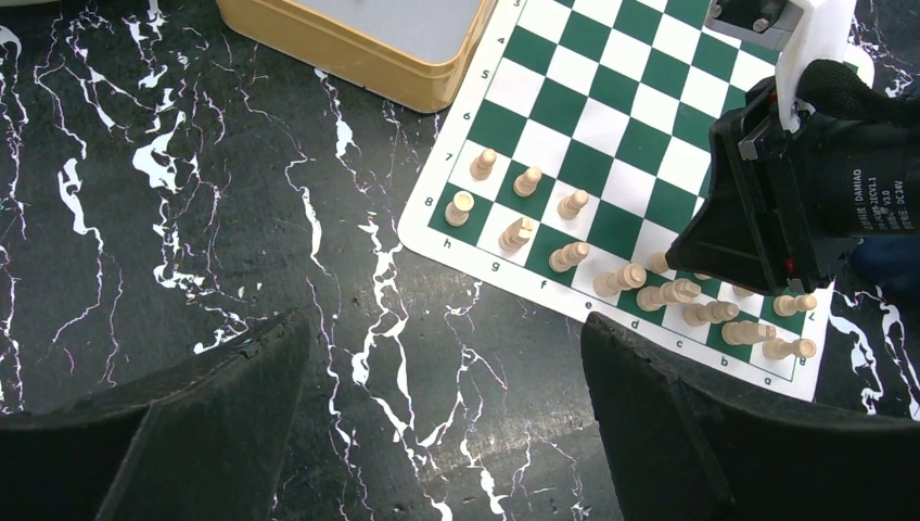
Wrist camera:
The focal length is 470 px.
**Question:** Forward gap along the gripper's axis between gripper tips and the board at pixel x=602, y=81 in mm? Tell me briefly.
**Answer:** Roughly 269 mm.

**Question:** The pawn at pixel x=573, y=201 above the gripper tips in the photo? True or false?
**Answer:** True.

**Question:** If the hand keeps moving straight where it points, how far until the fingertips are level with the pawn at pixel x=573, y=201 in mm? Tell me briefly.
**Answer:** 161 mm.

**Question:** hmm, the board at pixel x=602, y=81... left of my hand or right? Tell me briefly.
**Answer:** Right!

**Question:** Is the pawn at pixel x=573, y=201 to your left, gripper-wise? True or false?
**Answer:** false

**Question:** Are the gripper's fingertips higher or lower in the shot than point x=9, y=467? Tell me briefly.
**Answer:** The gripper's fingertips are higher in the shot.

